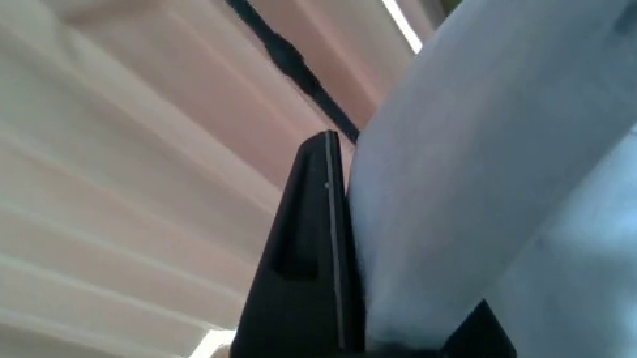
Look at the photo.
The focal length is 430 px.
<question>Answer this for the image: point (184, 339) closer to the camera than point (282, 20)? (yes/no)</question>
<answer>no</answer>
<question>Answer this for the image: point (69, 322) closer to the camera than point (123, 169)? (yes/no)</question>
<answer>no</answer>
<question>Answer this for the image: point (20, 256) closer to the camera than point (226, 269)? (yes/no)</question>
<answer>yes</answer>
